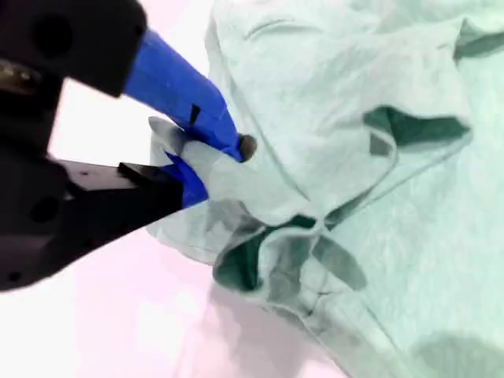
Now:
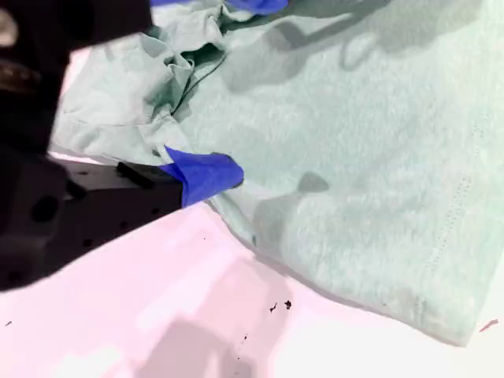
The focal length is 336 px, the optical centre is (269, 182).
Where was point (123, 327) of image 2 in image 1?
out of view
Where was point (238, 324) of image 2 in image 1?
out of view
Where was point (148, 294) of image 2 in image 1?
out of view
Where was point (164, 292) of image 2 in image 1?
out of view
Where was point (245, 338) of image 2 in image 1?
out of view
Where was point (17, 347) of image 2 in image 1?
out of view
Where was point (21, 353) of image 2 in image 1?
out of view
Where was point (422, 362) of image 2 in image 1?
out of view
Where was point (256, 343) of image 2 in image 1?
out of view
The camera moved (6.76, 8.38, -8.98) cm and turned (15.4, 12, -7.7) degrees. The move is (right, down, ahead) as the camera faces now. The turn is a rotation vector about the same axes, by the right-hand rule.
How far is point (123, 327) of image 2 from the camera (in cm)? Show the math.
Match in image 1: out of view, so can't triangulate
Depth ≈ 14.1 cm
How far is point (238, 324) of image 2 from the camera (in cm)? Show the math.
Match in image 1: out of view, so can't triangulate
Depth ≈ 12.4 cm
